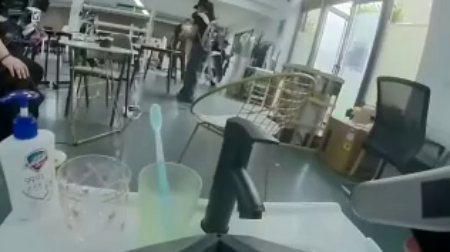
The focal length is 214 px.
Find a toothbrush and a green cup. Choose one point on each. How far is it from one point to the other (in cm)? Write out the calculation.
Toothbrush: pixel (156, 118), depth ≈ 27.0 cm
Green cup: pixel (168, 200), depth ≈ 24.6 cm
Offset in the image plane ≈ 10.0 cm
Depth offset = 27.0 − 24.6 = 2.4 cm
Total distance = √(offset in the image plane² + depth offset²) = √(10.0² + 2.4²) = 10.3 cm
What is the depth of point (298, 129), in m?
2.295
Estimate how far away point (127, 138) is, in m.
1.596
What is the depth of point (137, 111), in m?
2.214
